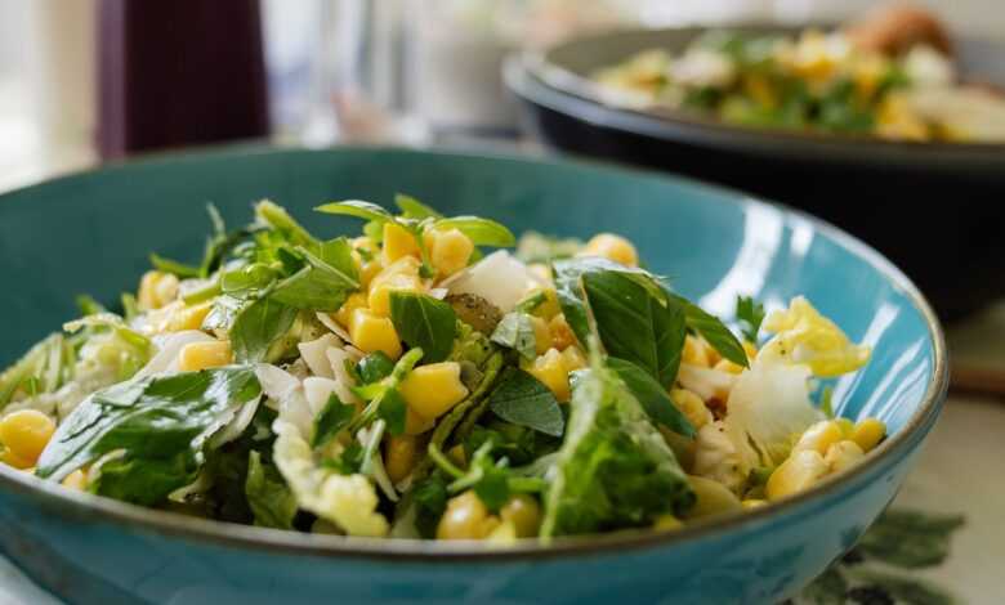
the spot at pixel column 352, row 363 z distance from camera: 35.3 centimetres.
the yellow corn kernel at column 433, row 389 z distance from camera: 34.2 centimetres.
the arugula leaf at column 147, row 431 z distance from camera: 33.2 centimetres.
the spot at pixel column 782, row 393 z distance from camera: 37.3 centimetres.
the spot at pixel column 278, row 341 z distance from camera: 36.2 centimetres.
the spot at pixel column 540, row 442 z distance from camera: 34.5 centimetres.
